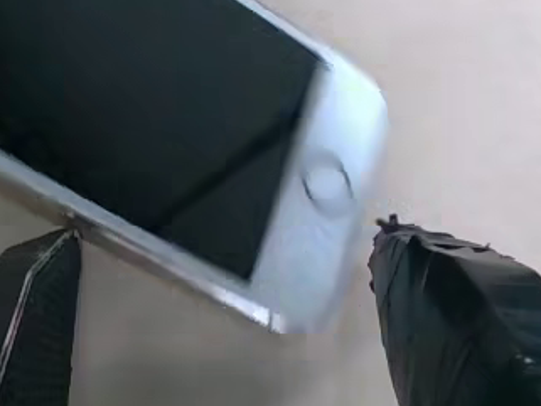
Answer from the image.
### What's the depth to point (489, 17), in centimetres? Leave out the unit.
16.5

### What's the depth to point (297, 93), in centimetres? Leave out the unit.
12.8

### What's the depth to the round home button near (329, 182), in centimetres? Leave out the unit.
12.5

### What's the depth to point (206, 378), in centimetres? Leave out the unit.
10.2

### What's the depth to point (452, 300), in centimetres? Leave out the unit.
8.1

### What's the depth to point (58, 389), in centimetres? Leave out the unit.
8.3

